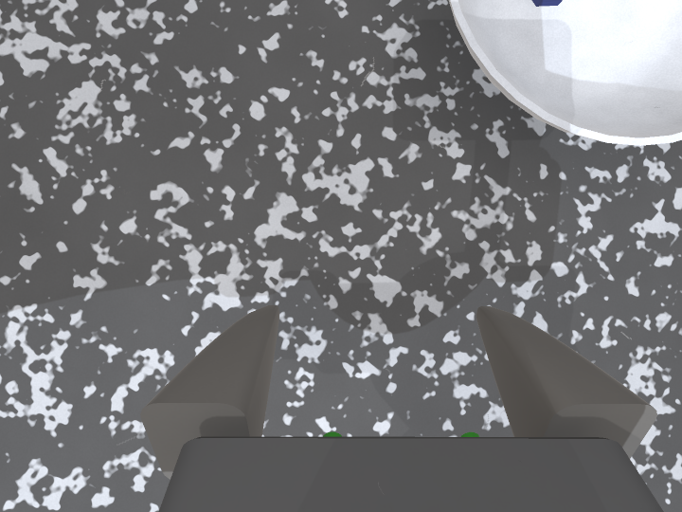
In three-dimensional space, how far apart are pixel x=382, y=246 and pixel x=144, y=99? Use cm. Round it.
13 cm.
Range to pixel x=420, y=130? Use cm. Round it.
19 cm.
How far from pixel x=420, y=130 is pixel x=165, y=270? Use cm. Round it.
14 cm.
Kindly provide the distance between pixel x=127, y=44 and pixel x=621, y=356. Use cm. Round it.
28 cm.
How far into the scene is pixel x=144, y=99, counting from the camera? Use cm. Round it.
18 cm.
Pixel x=127, y=44 is how far from the camera? Use cm. Round it.
18 cm.
